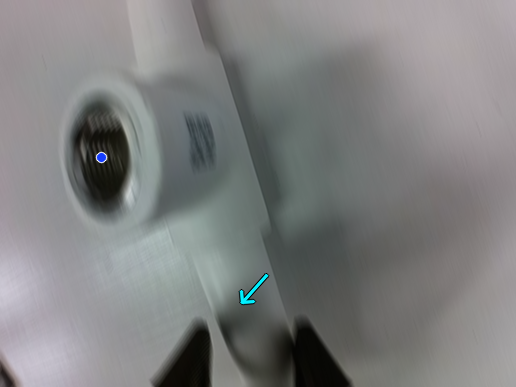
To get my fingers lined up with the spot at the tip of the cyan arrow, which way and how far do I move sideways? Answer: 0.5 cm to the left to line up with the spot at the tip of the cyan arrow.
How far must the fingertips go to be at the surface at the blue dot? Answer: 7.9 cm away.
